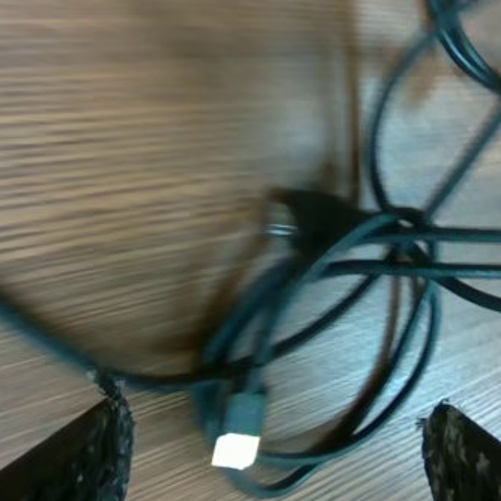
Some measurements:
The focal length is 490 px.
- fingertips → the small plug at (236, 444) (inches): 3.4
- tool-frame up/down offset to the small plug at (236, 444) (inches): 2.6 down
